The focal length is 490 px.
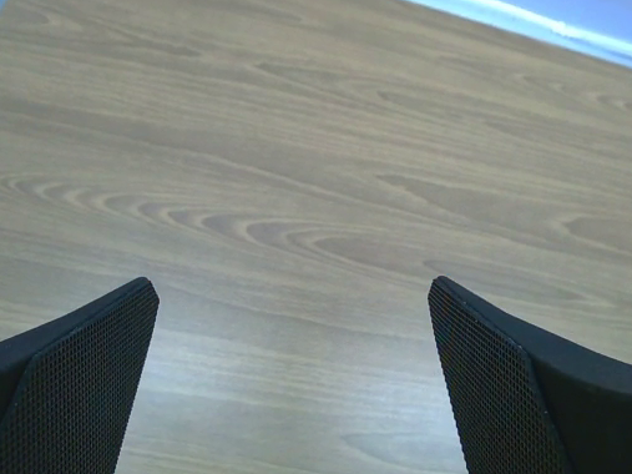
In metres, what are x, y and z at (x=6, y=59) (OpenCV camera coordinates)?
(-0.264, -0.151, 0.406)

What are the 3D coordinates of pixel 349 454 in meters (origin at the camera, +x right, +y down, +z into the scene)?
(0.024, 0.156, 0.351)

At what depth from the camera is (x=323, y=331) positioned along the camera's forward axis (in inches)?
14.97

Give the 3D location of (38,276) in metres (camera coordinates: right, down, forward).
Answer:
(-0.201, 0.028, 0.349)

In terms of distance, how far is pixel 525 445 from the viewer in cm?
8.7

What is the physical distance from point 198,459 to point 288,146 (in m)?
0.260

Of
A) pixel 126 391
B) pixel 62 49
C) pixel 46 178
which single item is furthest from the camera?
pixel 62 49

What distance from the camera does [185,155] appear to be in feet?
1.343

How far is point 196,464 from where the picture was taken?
32.8 cm

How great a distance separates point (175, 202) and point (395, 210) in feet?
0.621

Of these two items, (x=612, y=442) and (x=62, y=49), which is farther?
(x=62, y=49)

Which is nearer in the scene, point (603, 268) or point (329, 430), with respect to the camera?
point (329, 430)

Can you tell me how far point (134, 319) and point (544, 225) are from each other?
1.405ft

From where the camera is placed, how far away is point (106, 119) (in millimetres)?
405

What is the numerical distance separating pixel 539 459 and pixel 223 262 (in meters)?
0.321

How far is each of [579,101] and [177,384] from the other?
19.91 inches

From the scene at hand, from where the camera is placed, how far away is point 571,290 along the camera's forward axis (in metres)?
0.445

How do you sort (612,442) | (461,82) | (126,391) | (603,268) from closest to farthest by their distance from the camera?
(612,442) → (126,391) → (603,268) → (461,82)

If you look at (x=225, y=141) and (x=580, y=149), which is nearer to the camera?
(x=225, y=141)

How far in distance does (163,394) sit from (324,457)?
0.122 m

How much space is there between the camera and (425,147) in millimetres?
468

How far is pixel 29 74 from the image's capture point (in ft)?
1.331

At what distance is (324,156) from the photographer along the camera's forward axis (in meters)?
0.439
